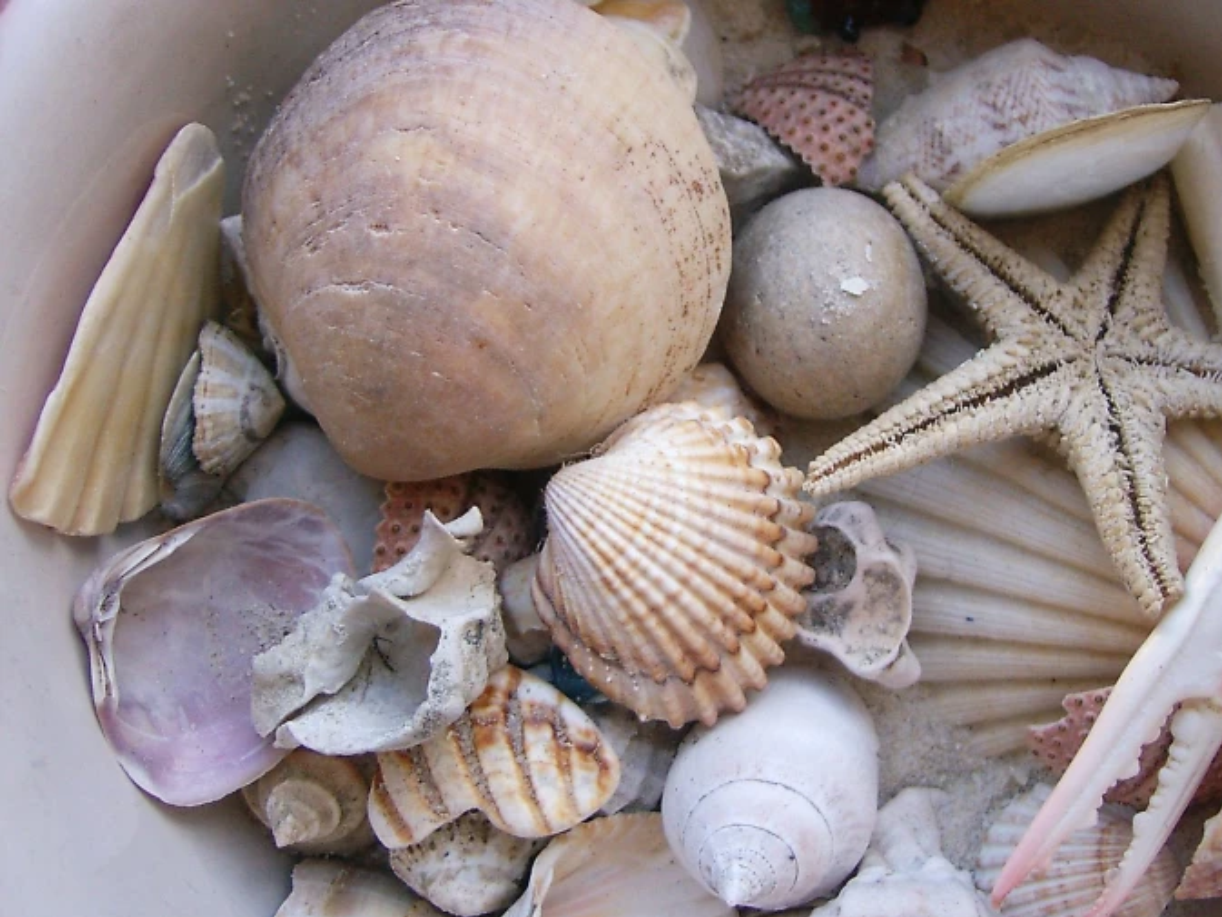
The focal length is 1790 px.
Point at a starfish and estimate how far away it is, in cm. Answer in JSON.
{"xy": [1066, 374], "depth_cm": 24.4}
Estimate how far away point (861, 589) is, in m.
0.251
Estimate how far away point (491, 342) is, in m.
0.226
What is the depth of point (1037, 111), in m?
0.254
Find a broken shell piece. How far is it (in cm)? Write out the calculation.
Position in the image: (129, 353)
Endpoints: (60, 531), (209, 131)
Span in the image = sqrt((209 - 60)**2 + (531 - 131)**2) = 427 px
Physical span ~ 5.6 cm
Depth = focal length * physical span / span in the image = 1790 * 5.6 / 427 = 23.5 cm
